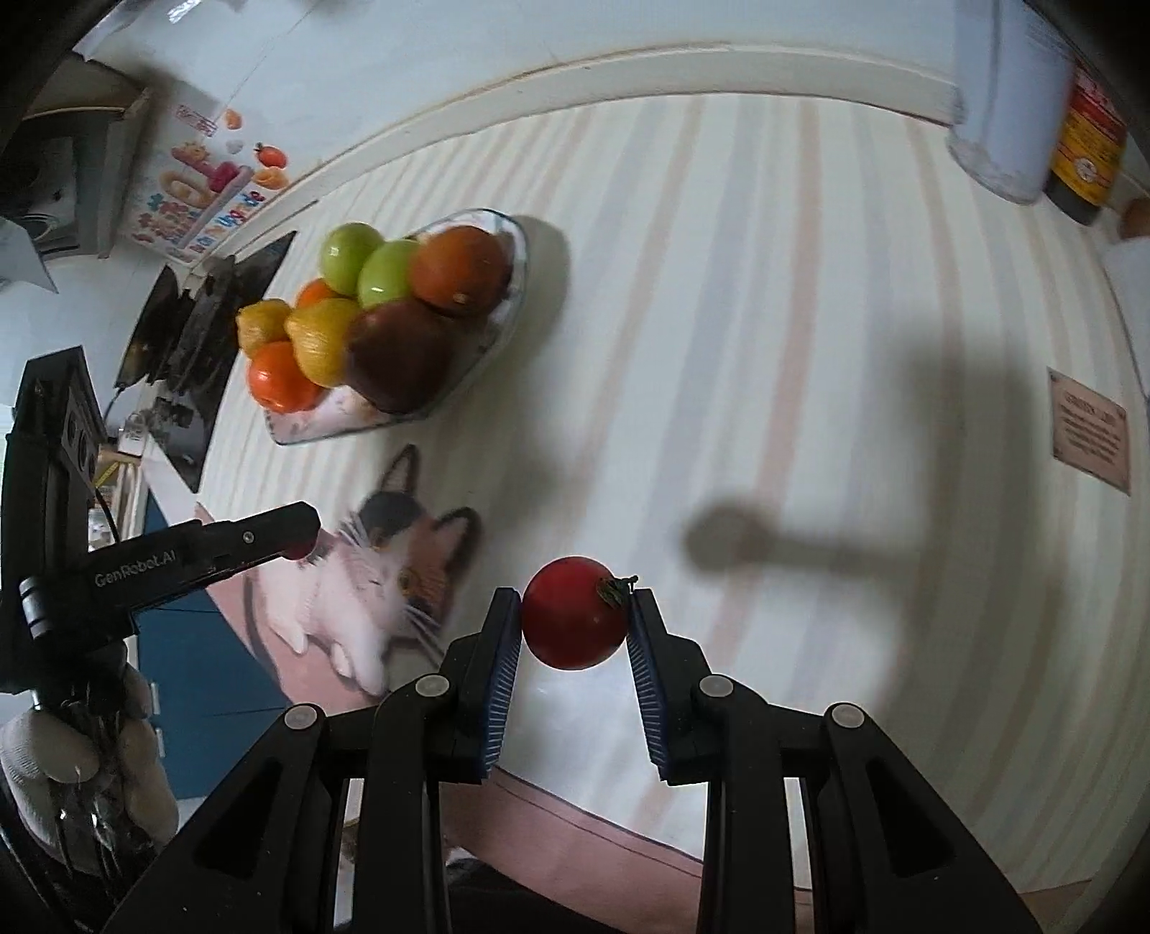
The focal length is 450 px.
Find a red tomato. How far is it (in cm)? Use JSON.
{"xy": [573, 601], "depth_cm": 11.7}
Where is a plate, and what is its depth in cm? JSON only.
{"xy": [341, 413], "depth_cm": 29.3}
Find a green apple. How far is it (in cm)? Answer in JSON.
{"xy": [349, 244], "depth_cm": 24.6}
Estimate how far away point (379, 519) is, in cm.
27.0
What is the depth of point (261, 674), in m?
1.21
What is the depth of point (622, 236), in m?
0.23
